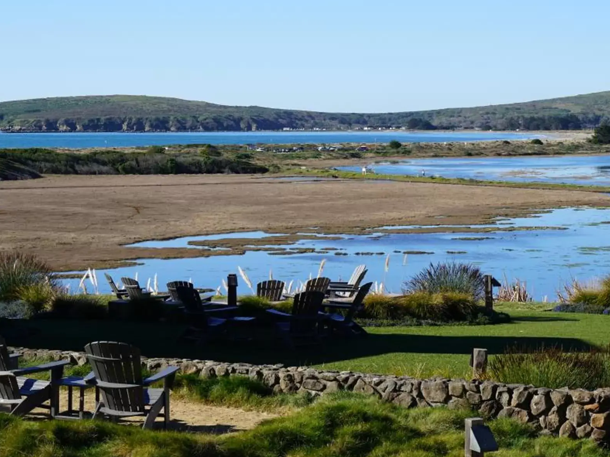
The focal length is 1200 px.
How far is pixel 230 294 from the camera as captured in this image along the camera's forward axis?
64.5 ft

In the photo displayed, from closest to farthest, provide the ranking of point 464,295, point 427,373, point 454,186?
1. point 427,373
2. point 464,295
3. point 454,186

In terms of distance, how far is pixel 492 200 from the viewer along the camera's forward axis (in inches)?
2179

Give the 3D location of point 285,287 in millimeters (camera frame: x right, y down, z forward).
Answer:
(-395, 1230, 25016)

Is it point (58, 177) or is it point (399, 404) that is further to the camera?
point (58, 177)

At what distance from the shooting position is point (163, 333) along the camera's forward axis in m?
18.4

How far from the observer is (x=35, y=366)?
1323 cm

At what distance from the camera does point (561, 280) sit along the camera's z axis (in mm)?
29498

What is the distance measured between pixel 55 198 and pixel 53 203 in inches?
107

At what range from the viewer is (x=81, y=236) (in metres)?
39.4

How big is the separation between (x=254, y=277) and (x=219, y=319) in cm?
1259

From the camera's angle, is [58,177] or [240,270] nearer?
[240,270]

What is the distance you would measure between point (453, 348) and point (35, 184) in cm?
5259

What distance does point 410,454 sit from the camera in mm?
10648

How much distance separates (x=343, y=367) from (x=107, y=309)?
6139 millimetres

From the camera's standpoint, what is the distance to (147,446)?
10.5 metres

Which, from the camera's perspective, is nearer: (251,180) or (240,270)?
(240,270)

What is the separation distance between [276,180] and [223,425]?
59611 mm

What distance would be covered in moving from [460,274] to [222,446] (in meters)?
13.1

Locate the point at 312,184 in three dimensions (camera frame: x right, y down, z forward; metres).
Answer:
(0.45, -2.51, 68.03)

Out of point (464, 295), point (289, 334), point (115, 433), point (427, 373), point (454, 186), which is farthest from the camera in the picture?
point (454, 186)

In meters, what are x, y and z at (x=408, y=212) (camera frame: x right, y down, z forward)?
(4.31, -0.65, 49.87)

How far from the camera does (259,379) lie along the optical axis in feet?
44.6
